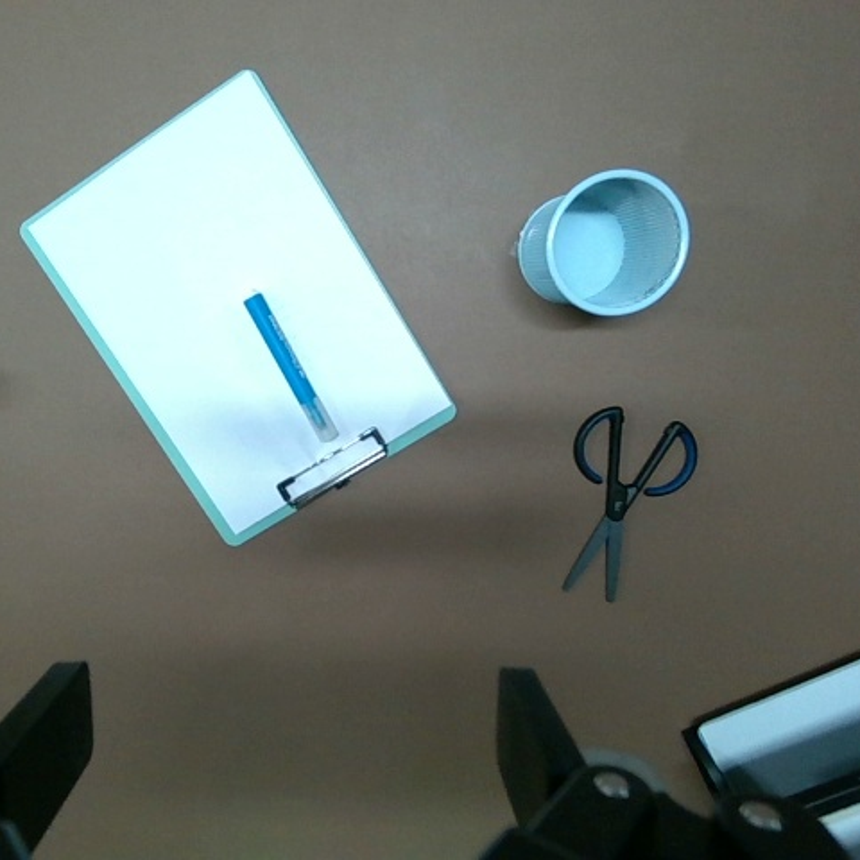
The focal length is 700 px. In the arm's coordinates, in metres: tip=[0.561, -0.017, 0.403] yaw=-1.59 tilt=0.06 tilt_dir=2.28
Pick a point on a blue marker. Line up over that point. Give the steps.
Blue marker: pixel (257, 305)
Spot straight below the gripper: (351, 428)
Gap right in the image ≈ -0.071 m
Gap up in the image ≈ 0.099 m
Image right, in the arm's axes = (cos(yaw), sin(yaw)) = (cos(-1.59), sin(-1.59)) = (-0.019, -1.000)
Image up, in the arm's axes = (-sin(yaw), cos(yaw)) = (1.000, -0.019)
Move = gap right × image right + gap up × image up = -0.071 × (-0.019, -1.000) + 0.099 × (1.000, -0.019) = (0.100, 0.069) m
New position = tip + move = (0.561, -0.017) + (0.100, 0.069) = (0.661, 0.052) m
Length of the move = √(0.100² + 0.069²) = 0.121 m
Lined up before moving (within 0.02 m)? 0.121 ≥ 0.02, so no
